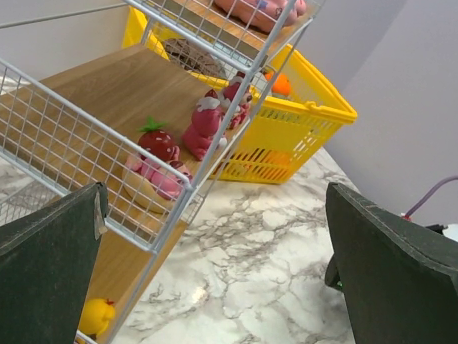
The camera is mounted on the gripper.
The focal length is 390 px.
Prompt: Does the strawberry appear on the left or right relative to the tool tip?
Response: left

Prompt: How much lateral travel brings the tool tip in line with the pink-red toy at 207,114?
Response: left 17mm

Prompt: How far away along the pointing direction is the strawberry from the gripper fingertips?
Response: about 125mm

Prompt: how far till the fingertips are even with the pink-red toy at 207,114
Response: about 190mm

